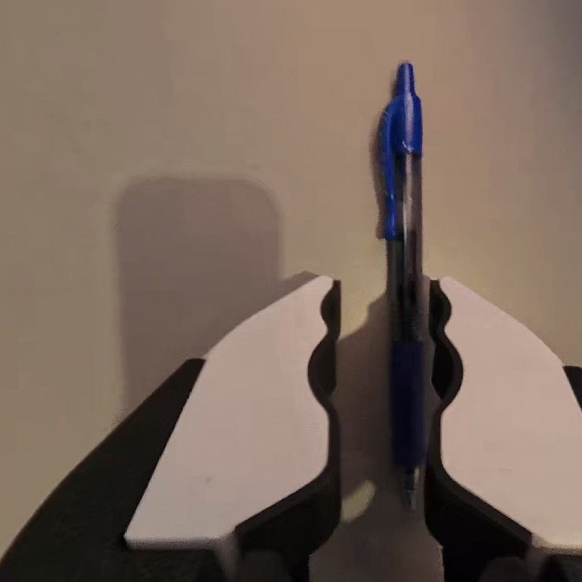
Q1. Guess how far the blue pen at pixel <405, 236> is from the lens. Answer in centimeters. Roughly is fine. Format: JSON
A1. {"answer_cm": 15}

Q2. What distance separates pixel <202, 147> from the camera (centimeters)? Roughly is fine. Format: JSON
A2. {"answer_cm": 16}

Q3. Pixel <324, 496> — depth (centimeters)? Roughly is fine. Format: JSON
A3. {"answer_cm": 7}

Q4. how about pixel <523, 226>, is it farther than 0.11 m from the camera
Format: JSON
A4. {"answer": true}

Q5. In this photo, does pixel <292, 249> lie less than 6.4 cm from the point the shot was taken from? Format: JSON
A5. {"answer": false}

